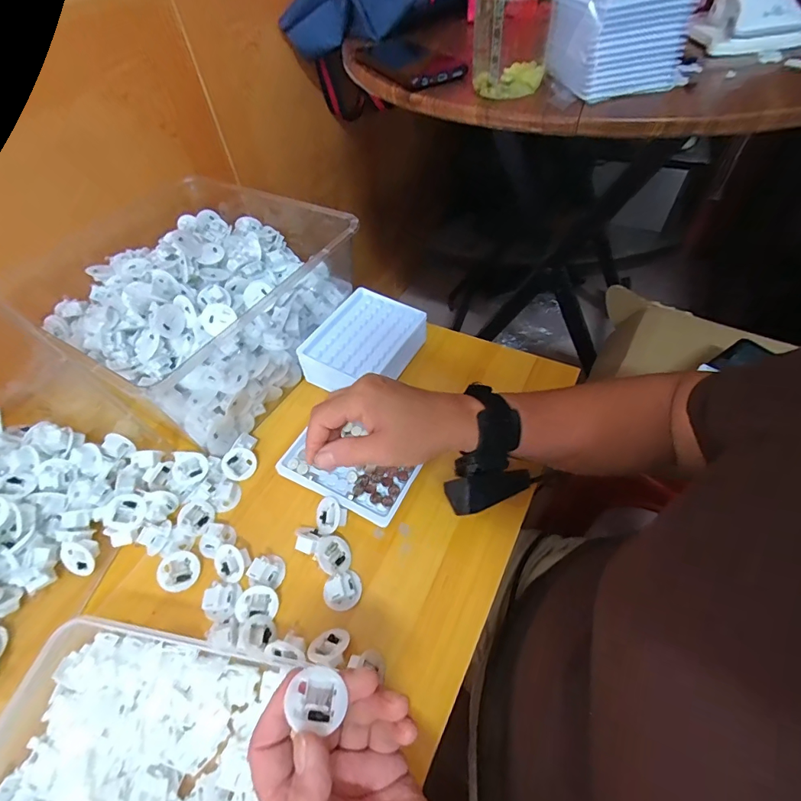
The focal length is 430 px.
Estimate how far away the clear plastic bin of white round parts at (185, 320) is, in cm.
51.9
